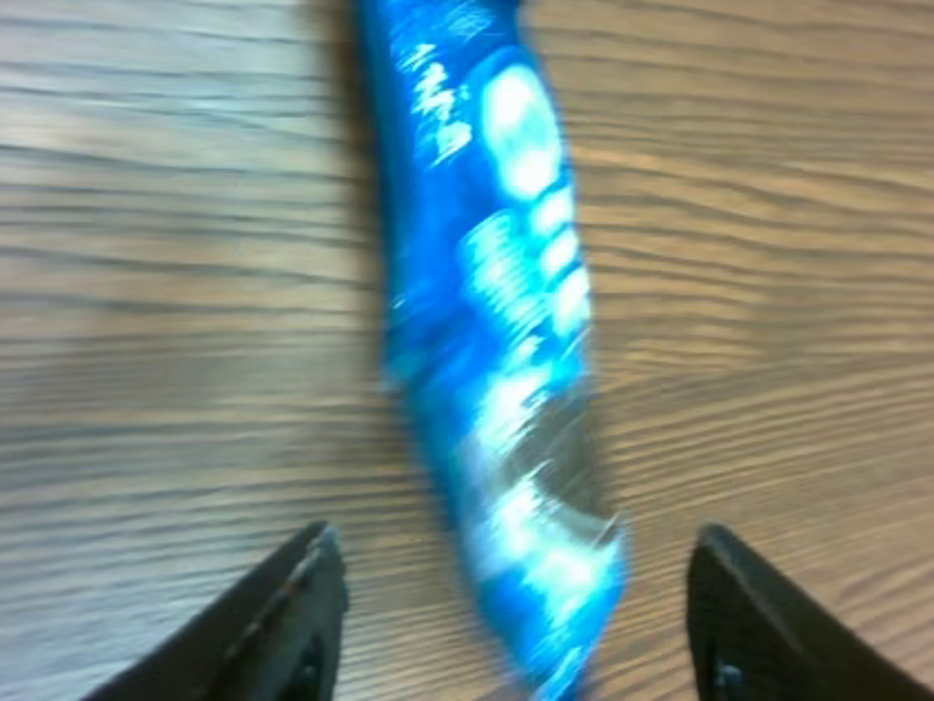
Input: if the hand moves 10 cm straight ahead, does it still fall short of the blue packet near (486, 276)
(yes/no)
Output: no
